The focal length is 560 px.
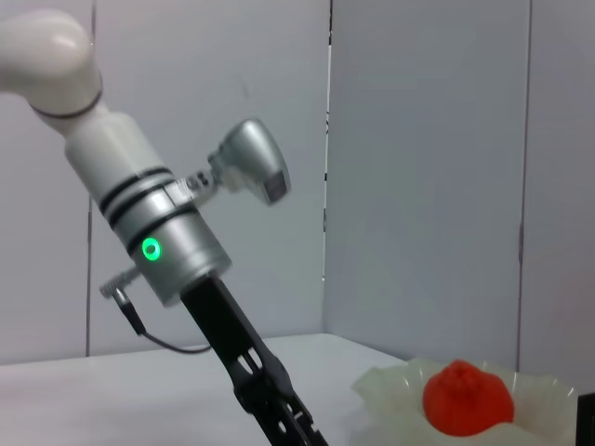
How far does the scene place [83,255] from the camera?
0.85 m

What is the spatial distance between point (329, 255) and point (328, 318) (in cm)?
11.9

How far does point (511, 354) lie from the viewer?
73.1 centimetres

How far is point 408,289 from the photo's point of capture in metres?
0.89

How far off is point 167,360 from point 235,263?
0.701ft

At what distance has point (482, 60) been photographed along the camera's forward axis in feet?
2.53

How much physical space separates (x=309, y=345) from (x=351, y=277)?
142mm

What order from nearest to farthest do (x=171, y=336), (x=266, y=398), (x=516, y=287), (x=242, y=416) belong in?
1. (x=266, y=398)
2. (x=242, y=416)
3. (x=516, y=287)
4. (x=171, y=336)

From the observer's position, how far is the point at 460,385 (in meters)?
0.53

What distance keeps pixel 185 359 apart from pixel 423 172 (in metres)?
0.46

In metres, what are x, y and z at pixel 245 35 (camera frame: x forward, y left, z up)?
(0.966, 0.099, 0.322)

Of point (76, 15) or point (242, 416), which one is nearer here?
point (242, 416)

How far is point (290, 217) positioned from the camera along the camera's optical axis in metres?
1.03

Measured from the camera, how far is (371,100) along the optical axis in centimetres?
95.9

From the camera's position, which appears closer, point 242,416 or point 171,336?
point 242,416

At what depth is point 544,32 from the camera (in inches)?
27.39

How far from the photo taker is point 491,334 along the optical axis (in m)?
0.76

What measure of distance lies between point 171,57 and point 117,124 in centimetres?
48.9

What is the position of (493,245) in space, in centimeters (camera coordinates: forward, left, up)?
(75.7, -25.3, -2.9)

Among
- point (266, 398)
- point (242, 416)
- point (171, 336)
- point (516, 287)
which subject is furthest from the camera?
point (171, 336)

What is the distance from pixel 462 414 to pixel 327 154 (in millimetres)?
622

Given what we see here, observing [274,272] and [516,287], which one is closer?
[516,287]

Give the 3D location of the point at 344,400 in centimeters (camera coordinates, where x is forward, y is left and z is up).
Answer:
(67.5, -4.8, -21.1)
